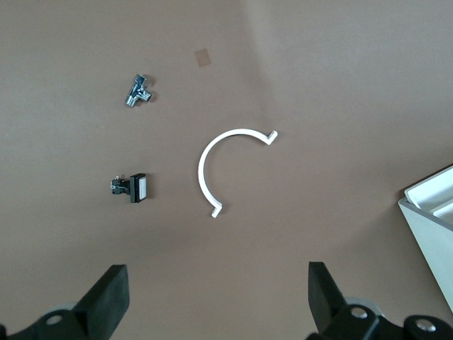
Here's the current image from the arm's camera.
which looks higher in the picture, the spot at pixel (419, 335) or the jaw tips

The jaw tips are higher in the picture.

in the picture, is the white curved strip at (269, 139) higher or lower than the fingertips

In the picture, the white curved strip at (269, 139) appears higher than the fingertips.

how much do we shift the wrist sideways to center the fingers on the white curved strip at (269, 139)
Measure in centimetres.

It comes to 6.6 centimetres right.

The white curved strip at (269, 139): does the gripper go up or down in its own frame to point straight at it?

Shift up.

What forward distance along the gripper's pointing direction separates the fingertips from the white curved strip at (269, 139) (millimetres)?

410 millimetres along the approach axis.

